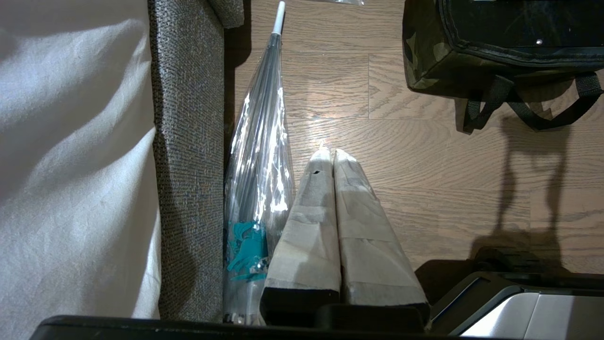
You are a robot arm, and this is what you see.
Are the camera and the surface at (180, 159) more than 0.2 m apart?
yep

Camera-to-surface at (18, 162) range (m)?
0.152 m

is the surface at (190, 289) more distant from the lens than the surface at (120, 136)
yep

Taking depth into account, what's the distance between the surface at (190, 289) and the surface at (482, 101) (m)?
0.599 m

If I'm looking through this camera, how far away is the surface at (482, 101) (m)?
0.588 m

Tell me how far into the scene the surface at (408, 193) sits, measured from the camera. Use m.
0.588 m

Estimate depth: the surface at (475, 84). Use m.
0.520 m

